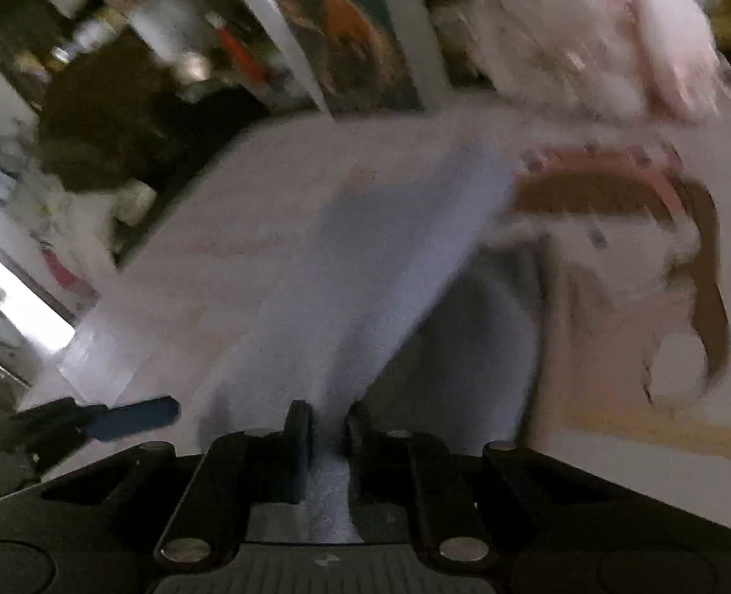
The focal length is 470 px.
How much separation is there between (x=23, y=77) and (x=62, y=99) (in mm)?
1825

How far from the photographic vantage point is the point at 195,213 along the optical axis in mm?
591

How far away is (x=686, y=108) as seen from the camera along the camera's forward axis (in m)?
0.266

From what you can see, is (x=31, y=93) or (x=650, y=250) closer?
(x=650, y=250)

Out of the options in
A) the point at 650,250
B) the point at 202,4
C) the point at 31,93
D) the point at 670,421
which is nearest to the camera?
the point at 670,421

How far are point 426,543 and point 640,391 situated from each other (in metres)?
0.181

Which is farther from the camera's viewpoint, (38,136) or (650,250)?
(38,136)

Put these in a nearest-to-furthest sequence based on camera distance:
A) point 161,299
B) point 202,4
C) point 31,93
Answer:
point 161,299, point 202,4, point 31,93

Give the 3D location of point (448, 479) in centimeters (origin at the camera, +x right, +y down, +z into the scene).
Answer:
(1.5, 3.1, 7.6)

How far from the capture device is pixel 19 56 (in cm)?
148.7

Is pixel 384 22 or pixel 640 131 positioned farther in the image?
pixel 384 22

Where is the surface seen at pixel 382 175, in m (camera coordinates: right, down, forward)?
(0.017, -0.111, 0.423)

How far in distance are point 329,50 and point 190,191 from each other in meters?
0.310

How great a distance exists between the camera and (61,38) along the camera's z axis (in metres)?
1.301

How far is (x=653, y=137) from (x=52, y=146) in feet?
2.631

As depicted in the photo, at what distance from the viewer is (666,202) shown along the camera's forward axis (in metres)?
0.250

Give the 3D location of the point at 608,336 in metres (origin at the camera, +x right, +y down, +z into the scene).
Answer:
(0.125, 0.020, 0.219)

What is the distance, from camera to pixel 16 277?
213.6 centimetres

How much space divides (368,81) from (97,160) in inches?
18.29

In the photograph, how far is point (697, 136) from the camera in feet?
0.879

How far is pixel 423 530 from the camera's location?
0.200ft

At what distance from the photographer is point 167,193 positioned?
648 millimetres

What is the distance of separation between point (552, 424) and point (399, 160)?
0.298 meters
